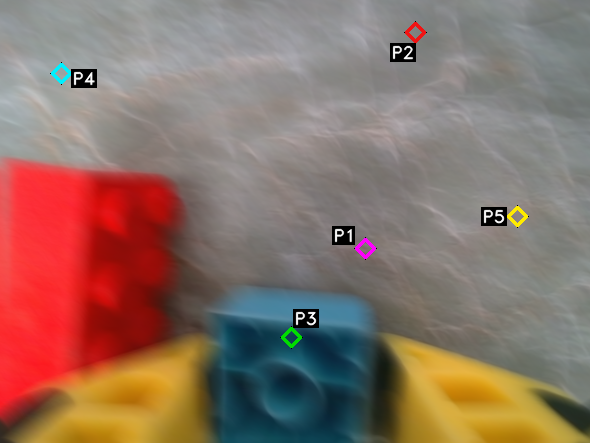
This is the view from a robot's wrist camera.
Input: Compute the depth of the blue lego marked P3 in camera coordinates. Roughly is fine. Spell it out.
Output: Seventy-four millimetres
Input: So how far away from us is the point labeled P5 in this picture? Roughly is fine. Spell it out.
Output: Eighty-six millimetres
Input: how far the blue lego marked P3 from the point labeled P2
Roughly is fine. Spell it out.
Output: Seventy-six millimetres
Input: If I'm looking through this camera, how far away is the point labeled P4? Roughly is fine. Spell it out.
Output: One hundred one millimetres
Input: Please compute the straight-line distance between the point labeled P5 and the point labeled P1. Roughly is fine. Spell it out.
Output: Thirty-seven millimetres
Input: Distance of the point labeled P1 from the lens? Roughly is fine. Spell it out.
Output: Ninety-two millimetres
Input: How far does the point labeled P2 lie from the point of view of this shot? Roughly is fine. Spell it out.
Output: Eighty-six millimetres
